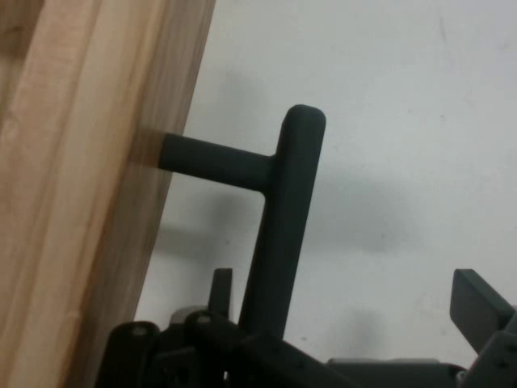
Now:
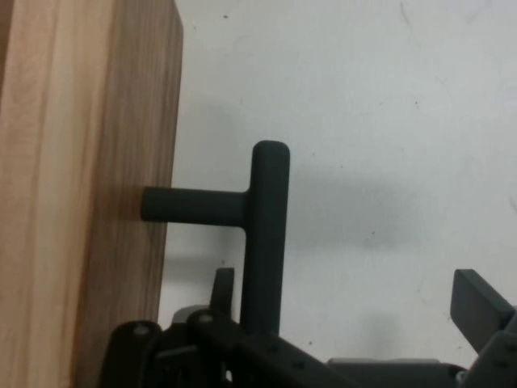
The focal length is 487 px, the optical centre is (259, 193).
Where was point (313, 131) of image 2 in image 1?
[339, 126]
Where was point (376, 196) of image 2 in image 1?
[391, 201]
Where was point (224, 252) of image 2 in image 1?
[230, 232]
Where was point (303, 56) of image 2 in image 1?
[339, 50]
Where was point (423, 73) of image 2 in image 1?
[452, 89]
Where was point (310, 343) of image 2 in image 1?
[304, 338]
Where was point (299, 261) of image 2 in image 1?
[306, 254]
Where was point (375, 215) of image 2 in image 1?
[387, 220]
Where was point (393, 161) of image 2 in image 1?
[412, 170]
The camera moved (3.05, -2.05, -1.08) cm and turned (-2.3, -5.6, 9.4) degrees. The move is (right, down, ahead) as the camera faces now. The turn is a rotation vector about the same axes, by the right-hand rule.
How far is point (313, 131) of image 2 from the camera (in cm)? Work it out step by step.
Same point in image 1: (339, 126)
Lens distortion: small
Without the rotation = (339, 126) rotated by (2.3, 5.6, -9.4) degrees = (375, 88)
Shift in x = 375 - 313 = 62 px
Pixels from centre = 375 - 259 = 116 px
Depth = (focal length * move right - pixels from centre * move ahead) / shift = (487 * 3.05 - 116 * (-1.08)) / 62 = (1485.35 - (-125.28)) / 62 = 1610.63 / 62 = 26.0 cm
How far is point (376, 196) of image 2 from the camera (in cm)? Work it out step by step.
Same point in image 1: (391, 201)
Lens distortion: small
Without the rotation = (391, 201) rotated by (2.3, 5.6, -9.4) degrees = (442, 155)
Shift in x = 442 - 376 = 66 px
Pixels from centre = 442 - 259 = 183 px
Depth = (focal length * move right - pixels from centre * move ahead) / shift = (487 * 3.05 - 183 * (-1.08)) / 66 = (1485.35 - (-197.64)) / 66 = 1682.99 / 66 = 25.5 cm
